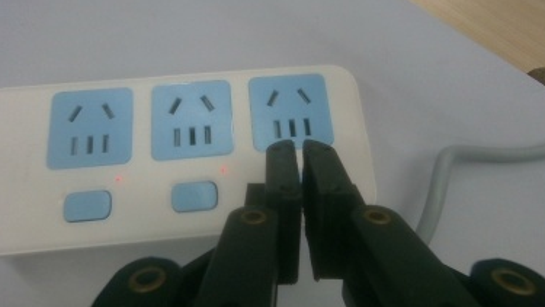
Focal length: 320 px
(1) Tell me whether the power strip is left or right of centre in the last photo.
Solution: left
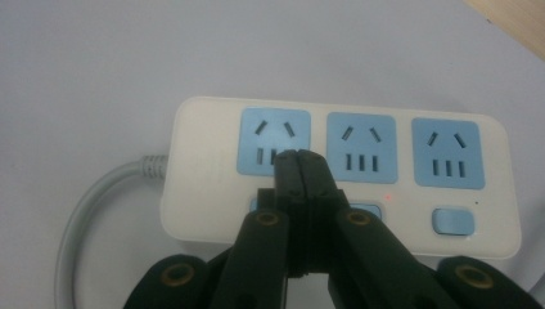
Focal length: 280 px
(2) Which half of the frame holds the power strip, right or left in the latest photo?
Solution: right
